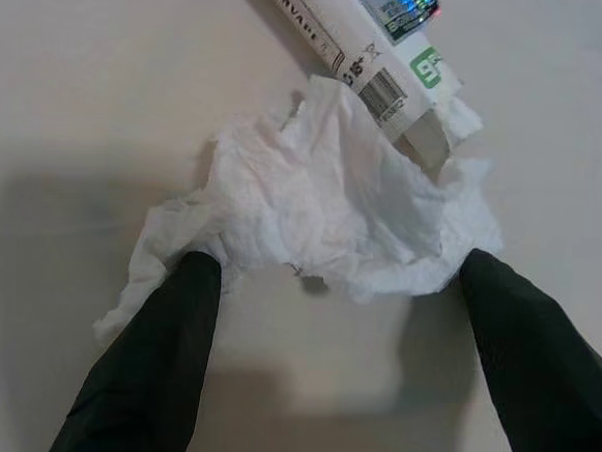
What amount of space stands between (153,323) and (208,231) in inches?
1.05

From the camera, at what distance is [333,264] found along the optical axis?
0.09 metres

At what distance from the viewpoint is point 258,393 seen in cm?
9.5

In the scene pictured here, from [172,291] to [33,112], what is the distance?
51 mm

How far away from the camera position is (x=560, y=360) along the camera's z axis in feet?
0.21

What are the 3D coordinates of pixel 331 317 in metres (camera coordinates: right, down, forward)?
(0.007, 0.021, 0.097)

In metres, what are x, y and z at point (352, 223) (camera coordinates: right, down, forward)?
(0.012, -0.001, 0.096)

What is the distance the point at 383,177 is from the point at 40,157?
0.238 ft

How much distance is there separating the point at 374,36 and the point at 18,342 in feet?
0.32

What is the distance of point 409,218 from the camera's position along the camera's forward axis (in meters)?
0.09

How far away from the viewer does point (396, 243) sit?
0.312 feet

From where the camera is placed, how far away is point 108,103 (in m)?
0.09

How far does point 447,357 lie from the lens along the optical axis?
95mm

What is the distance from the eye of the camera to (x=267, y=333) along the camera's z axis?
9.6 centimetres

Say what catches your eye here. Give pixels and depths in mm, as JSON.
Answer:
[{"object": "crumpled white tissue", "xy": [318, 209], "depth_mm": 96}, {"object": "white toothpaste tube", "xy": [326, 34], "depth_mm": 97}]
